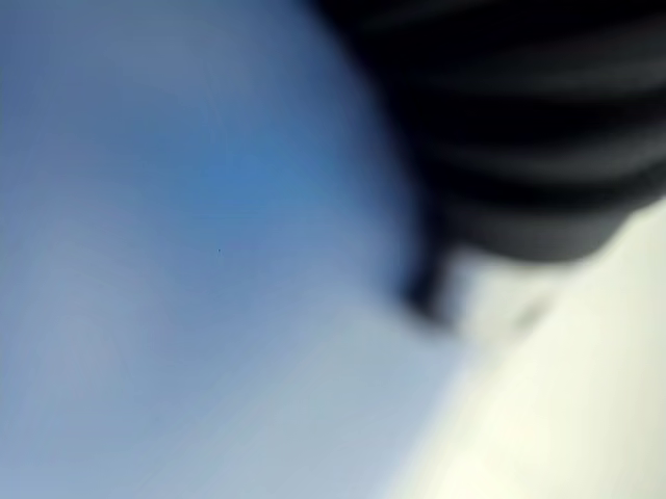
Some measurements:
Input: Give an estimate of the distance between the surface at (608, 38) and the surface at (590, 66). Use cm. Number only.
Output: 0.9
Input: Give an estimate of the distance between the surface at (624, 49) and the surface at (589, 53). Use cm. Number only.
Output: 0.9
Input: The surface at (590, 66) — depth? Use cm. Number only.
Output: 10.4
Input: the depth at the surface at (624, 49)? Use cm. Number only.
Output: 9.6
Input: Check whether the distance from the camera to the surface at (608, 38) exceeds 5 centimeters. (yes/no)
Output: yes
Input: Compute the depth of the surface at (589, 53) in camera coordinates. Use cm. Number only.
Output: 10.1
